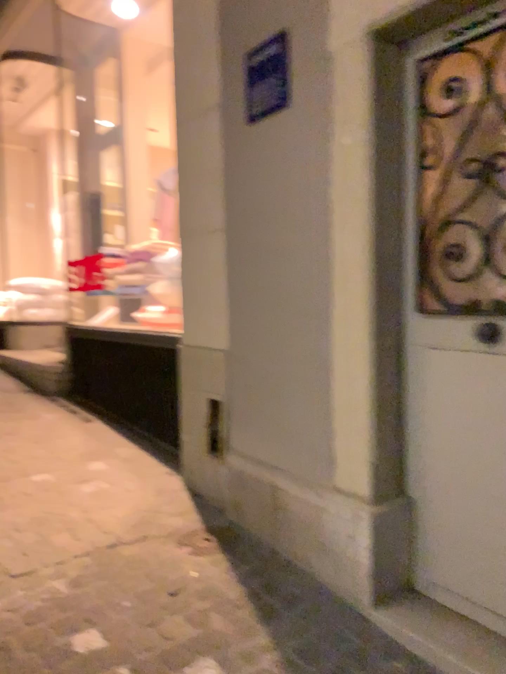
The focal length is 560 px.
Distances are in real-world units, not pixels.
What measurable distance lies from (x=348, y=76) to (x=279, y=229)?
589 mm

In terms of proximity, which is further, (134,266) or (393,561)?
(134,266)

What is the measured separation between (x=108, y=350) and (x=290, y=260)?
214 cm

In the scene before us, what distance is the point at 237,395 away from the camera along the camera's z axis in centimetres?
246

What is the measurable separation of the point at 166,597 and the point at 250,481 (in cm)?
57

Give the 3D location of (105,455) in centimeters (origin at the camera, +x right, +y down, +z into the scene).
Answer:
(-80, 69, 310)

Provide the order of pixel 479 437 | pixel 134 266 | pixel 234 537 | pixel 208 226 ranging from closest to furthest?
1. pixel 479 437
2. pixel 234 537
3. pixel 208 226
4. pixel 134 266

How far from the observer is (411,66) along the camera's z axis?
1713 millimetres

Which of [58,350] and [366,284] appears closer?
[366,284]

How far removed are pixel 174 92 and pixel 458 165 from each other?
146 cm

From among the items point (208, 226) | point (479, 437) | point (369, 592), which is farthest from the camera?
point (208, 226)

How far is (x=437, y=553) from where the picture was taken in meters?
1.79

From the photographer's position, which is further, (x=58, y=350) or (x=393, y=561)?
(x=58, y=350)

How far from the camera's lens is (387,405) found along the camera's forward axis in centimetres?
185

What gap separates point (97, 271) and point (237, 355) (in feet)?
6.85

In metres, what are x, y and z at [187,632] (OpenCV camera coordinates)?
(-0.20, 0.92, 1.72)

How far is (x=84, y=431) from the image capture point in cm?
345

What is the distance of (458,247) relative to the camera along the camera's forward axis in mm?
1673

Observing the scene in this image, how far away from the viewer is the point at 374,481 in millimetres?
1888

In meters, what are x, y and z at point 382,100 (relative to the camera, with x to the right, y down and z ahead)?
(0.41, -0.73, 1.79)

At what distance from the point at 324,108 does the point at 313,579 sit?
1.66m

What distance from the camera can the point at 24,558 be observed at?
2.10 meters

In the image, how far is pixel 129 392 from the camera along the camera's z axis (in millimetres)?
3699
